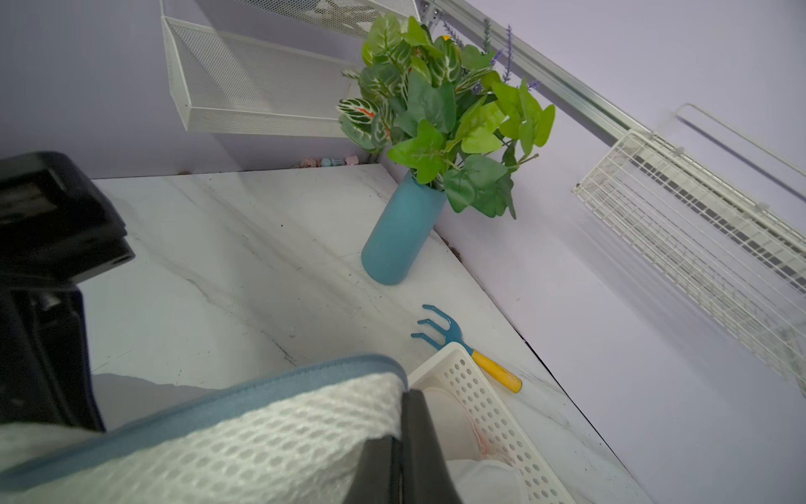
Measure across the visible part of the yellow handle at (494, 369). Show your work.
True size: about 10.1 cm
Edge pixels: (472, 354), (520, 388)
Size in pixels = sqrt((520 - 472)^2 + (388 - 354)^2) = 59 px
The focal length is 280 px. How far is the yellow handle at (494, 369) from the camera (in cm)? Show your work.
Distance = focal length * true size / size in pixels = 280 * 10.1 / 59 = 47.9 cm
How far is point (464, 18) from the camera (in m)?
0.563
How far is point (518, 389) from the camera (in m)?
0.499
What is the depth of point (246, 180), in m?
0.578
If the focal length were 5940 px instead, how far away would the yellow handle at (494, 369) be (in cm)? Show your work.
Distance = focal length * true size / size in pixels = 5940 * 10.1 / 59 = 1016.8 cm
